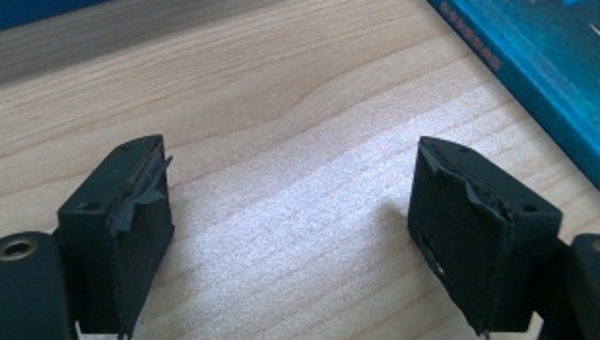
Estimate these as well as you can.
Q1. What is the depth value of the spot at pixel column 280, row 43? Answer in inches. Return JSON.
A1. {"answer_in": 5.3}

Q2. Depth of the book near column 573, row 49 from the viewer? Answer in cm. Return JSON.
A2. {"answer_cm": 13.4}

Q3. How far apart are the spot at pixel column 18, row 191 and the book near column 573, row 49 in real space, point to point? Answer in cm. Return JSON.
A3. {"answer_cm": 16.4}

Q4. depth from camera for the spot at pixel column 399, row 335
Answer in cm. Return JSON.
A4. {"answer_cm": 9.8}

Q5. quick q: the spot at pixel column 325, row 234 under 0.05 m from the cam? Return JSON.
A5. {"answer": false}

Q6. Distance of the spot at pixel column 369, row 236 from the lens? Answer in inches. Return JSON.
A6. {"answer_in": 4.3}

